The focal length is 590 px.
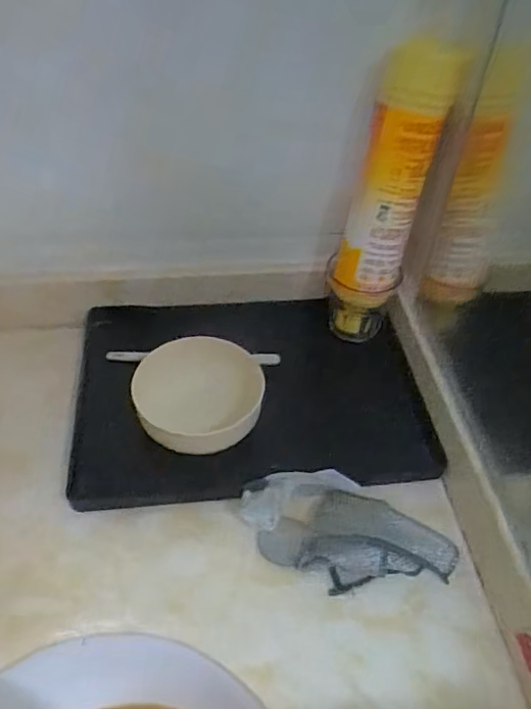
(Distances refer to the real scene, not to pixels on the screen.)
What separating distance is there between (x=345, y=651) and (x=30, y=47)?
1.481ft

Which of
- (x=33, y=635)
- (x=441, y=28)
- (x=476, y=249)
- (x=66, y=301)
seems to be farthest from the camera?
(x=66, y=301)

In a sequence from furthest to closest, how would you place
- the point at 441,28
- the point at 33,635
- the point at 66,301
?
the point at 66,301 → the point at 441,28 → the point at 33,635

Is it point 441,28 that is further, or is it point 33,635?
point 441,28

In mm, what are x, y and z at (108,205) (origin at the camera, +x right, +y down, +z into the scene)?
(-138, -131, 517)

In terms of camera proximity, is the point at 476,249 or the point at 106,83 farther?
the point at 476,249

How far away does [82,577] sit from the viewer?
41.9 cm

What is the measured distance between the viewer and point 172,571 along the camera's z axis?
1.392 feet

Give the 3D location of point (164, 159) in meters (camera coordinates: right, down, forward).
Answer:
(-0.081, -0.156, 0.471)

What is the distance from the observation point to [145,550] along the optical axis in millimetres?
435

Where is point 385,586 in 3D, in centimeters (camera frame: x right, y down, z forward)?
(8.6, 16.6, 41.8)

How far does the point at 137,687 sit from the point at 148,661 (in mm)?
37

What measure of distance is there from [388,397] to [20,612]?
0.338 m

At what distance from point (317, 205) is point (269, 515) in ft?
0.949

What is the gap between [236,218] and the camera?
539mm

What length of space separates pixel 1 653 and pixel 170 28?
398 mm

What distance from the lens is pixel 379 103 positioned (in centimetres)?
46.3

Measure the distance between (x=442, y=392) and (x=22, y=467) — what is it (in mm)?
348

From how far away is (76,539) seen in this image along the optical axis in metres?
0.439

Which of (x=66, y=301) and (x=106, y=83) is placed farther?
(x=66, y=301)

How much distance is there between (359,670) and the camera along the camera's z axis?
382 millimetres

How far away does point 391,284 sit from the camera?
53.6cm

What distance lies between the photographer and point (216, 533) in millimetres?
443
